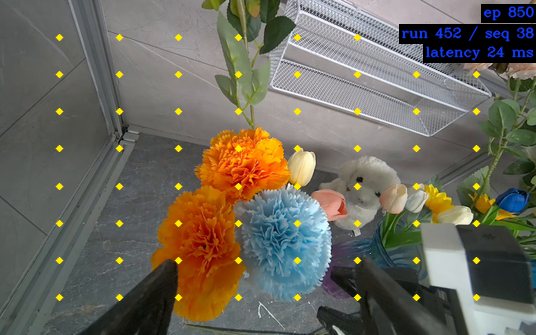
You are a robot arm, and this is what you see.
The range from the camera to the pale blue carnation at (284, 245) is 13.2 cm.
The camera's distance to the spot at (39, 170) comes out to 35.2 cm.
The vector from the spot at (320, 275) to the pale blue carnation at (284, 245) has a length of 3.0 cm.
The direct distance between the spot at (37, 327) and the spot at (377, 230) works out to 55.8 cm.
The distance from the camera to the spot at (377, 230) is 35.6 cm.
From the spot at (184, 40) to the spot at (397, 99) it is 54.8 cm.
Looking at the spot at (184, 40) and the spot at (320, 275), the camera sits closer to the spot at (320, 275).
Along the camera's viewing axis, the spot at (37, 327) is 30.8 cm out.
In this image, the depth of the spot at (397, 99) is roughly 53.3 cm.
